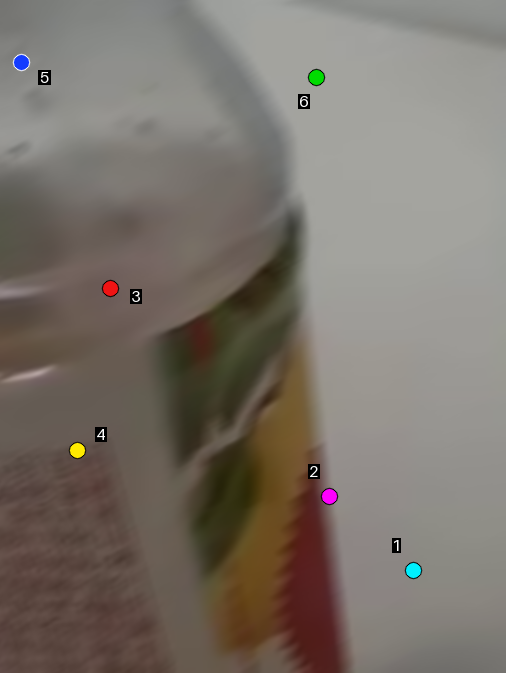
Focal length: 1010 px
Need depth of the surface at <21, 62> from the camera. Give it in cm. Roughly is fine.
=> 9 centimeters
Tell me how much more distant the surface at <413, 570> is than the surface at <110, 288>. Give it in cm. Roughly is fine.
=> 16 centimeters
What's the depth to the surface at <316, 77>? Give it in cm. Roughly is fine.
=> 63 centimeters
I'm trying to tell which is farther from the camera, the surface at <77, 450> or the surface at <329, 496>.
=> the surface at <329, 496>
